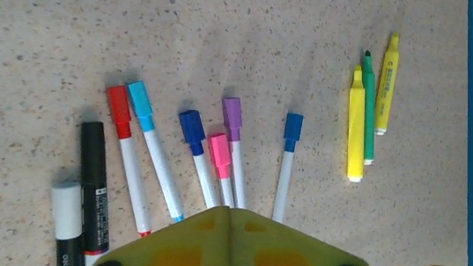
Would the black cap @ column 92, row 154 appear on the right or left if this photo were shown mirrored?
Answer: Right
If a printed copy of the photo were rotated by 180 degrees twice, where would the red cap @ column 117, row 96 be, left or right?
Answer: Left
